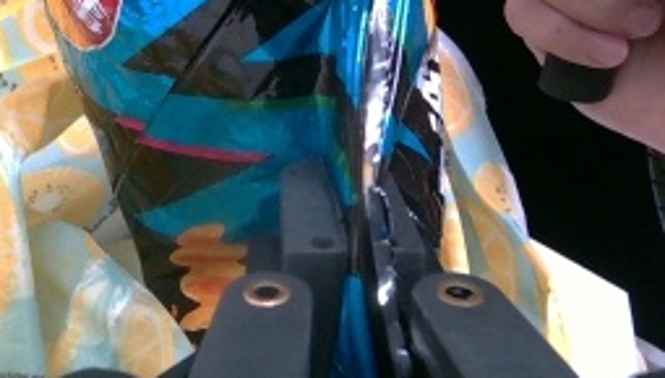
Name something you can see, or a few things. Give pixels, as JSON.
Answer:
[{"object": "blue foil snack bag", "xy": [246, 50]}]

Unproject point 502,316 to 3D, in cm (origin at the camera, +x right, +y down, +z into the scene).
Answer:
(2.0, 1.5, 7.1)

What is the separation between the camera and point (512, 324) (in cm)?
7.0

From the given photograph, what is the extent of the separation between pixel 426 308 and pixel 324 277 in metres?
0.02

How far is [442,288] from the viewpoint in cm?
7.6

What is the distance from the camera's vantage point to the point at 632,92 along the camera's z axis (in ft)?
0.66

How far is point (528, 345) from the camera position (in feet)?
0.22

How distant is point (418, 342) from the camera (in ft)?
0.24

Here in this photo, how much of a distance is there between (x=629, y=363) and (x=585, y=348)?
0.087ft

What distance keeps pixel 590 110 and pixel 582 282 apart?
7.53 inches

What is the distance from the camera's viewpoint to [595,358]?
1.078 ft

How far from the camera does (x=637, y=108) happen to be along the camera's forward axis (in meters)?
0.20

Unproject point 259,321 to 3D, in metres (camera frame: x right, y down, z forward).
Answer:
(-0.009, 0.016, 0.067)

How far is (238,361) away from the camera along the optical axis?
0.199ft

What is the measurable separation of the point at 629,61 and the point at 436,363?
0.17m
